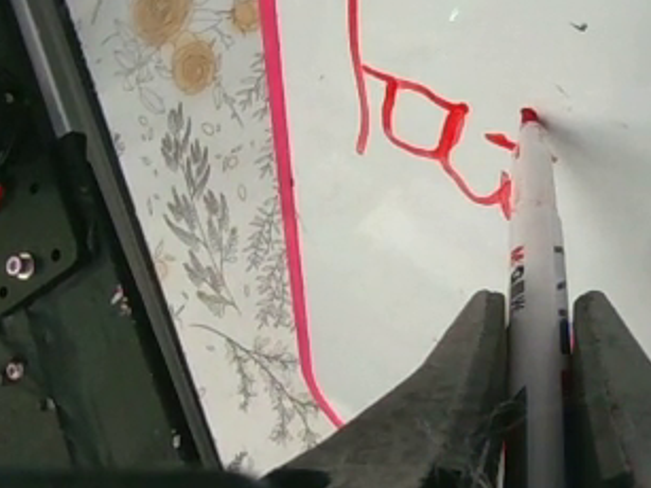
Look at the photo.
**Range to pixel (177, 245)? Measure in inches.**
19 inches

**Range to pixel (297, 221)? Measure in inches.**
12 inches

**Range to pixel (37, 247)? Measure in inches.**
21 inches

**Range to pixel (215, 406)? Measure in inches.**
18 inches

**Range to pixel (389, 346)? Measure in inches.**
12 inches

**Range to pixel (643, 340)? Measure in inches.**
8 inches

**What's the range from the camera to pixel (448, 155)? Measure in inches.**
9 inches

